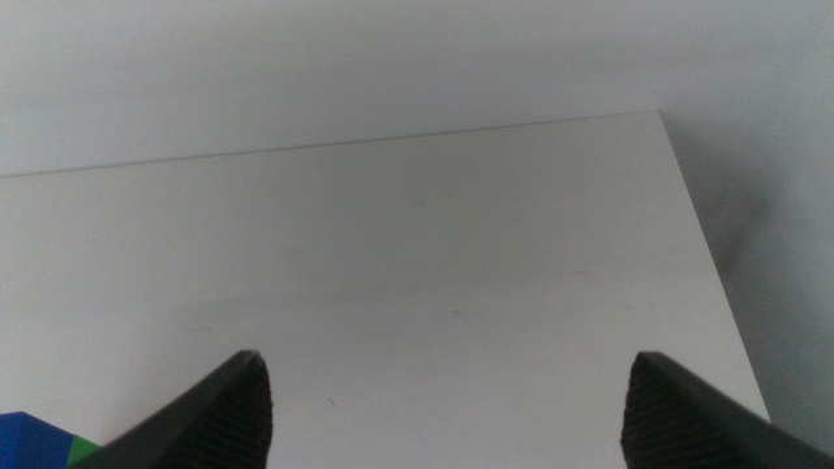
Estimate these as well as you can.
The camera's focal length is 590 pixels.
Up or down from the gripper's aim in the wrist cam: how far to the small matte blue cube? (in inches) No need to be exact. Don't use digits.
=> down: seven inches
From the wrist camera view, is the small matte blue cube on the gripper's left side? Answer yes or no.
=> yes
